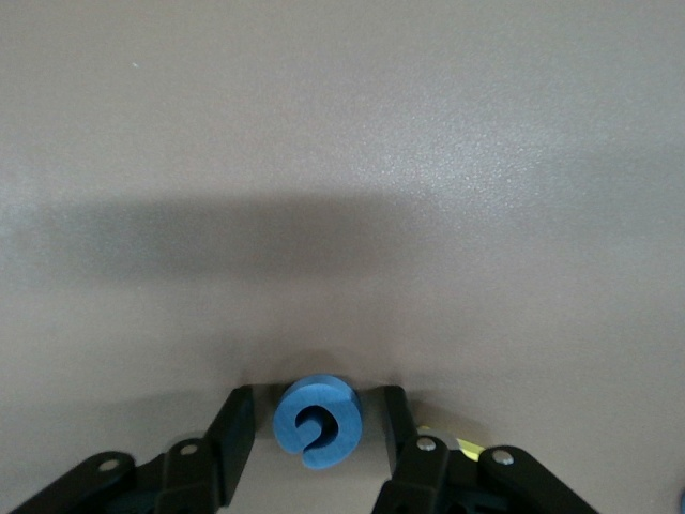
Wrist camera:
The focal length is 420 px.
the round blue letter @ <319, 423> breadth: 1.3 inches
